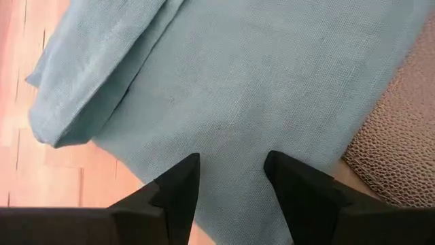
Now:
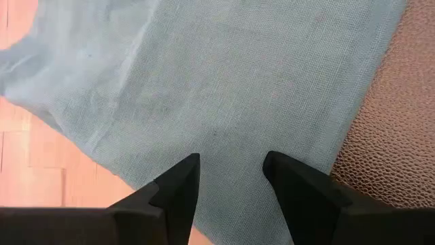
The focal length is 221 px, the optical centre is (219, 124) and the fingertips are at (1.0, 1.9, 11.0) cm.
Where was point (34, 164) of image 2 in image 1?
[51, 163]
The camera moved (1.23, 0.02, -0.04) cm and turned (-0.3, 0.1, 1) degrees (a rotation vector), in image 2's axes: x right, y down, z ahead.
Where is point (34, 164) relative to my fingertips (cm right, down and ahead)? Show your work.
Same point in image 1: (51, 163)
Lens distortion: small
Corrected for the turn = (51, 163) rotated by (0.3, -0.1, -1) degrees = (51, 165)
Shift in x = 51 - 34 = 17 px
Pixels from centre = 51 - 219 = -168 px
Depth = (focal length * move right - pixels from centre * move ahead) / shift = (221 * 1.23 - (-168) * (-0.04)) / 17 = (271.83 - 6.72) / 17 = 265.11 / 17 = 15.6 cm
Right of the camera ~ -13.3 cm
Down from the camera ~ 2.8 cm
From the fingertips = (right, down, depth) - fingertips = (-13.3, 2.8, 15.6) - (1.0, 1.9, 11.0) = (-14.3, 0.9, 4.6) cm
Between the fingers? no
